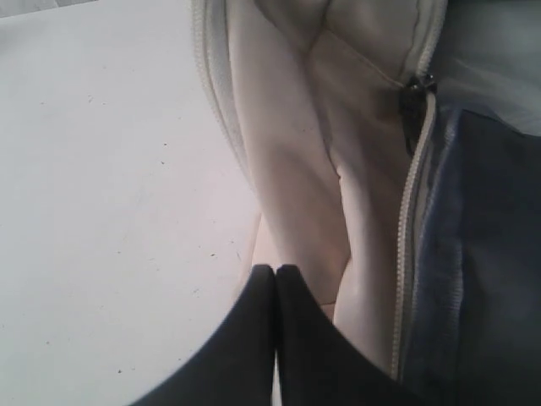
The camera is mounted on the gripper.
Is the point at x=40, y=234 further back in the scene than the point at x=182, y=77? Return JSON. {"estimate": false}
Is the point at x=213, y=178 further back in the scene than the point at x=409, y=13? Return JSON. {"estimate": true}
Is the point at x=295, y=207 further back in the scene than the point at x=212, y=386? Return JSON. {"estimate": true}
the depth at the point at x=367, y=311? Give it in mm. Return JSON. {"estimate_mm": 133}
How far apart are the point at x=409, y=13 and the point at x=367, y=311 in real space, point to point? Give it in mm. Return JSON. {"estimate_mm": 102}
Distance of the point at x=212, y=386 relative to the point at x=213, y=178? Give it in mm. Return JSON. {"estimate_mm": 275}
